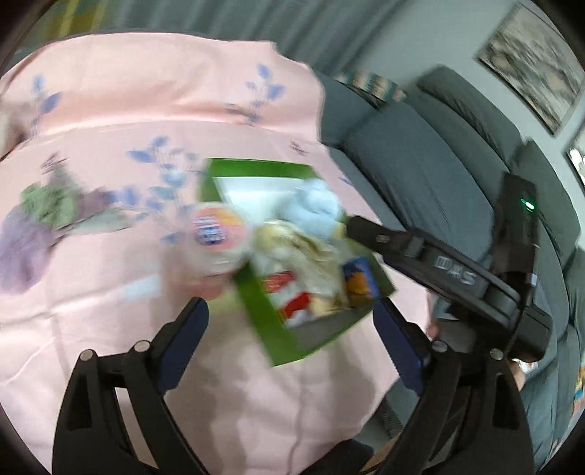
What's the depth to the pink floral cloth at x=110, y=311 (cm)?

17.7

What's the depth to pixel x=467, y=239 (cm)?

60.8

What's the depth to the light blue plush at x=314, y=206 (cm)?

32.8

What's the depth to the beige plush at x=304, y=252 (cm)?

28.4

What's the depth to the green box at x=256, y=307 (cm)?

23.5

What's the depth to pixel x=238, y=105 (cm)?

50.1

